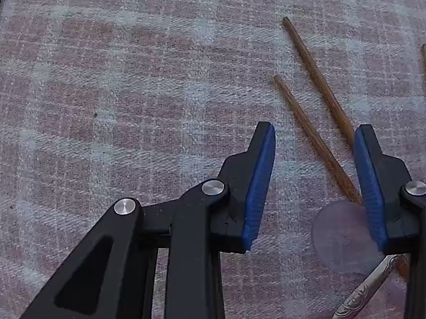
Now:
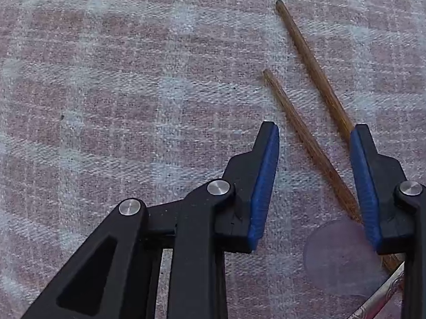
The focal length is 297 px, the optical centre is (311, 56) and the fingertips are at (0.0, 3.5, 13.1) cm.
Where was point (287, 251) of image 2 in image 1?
[297, 231]
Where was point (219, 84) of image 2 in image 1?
[237, 87]
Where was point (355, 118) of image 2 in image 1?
[352, 117]
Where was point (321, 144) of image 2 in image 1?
[324, 138]
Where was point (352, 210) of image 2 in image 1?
[351, 194]
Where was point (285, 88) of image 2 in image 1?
[292, 91]
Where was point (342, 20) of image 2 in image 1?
[339, 34]
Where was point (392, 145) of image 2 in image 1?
[384, 141]
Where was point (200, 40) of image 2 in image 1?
[220, 50]
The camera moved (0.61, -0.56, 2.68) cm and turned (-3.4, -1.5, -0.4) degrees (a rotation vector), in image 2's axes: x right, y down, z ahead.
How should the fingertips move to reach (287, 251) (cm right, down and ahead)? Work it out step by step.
Match in image 1: (297, 231)
Lens distortion: too large to triangulate
Depth: about 11.2 cm
Right of the camera: about -1.1 cm
Down from the camera: about 8.8 cm
From the fingertips = (right, down, depth) - fingertips = (-1.1, 8.8, 11.2) - (0.0, 3.5, 13.1) = (-1.1, 5.3, -1.9) cm
Between the fingers? no
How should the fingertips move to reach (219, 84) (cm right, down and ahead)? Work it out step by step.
Match in image 1: (237, 87)
Lens distortion: small
Without the rotation = (237, 87) rotated by (3.4, 1.5, 0.4) degrees = (245, 69)
Shift in x = 245 - 219 = 26 px
Pixels from centre = 245 - 311 = -66 px
Depth = (focal length * move right - pixels from centre * move ahead) / shift = (297 * 0.61 - (-66) * 2.68) / 26 = (181.17 - (-176.88)) / 26 = 358.05 / 26 = 13.8 cm
Right of the camera: about -4.5 cm
Down from the camera: about 1.4 cm
From the fingertips = (right, down, depth) - fingertips = (-4.5, 1.4, 13.8) - (0.0, 3.5, 13.1) = (-4.5, -2.1, 0.7) cm
Between the fingers? maybe
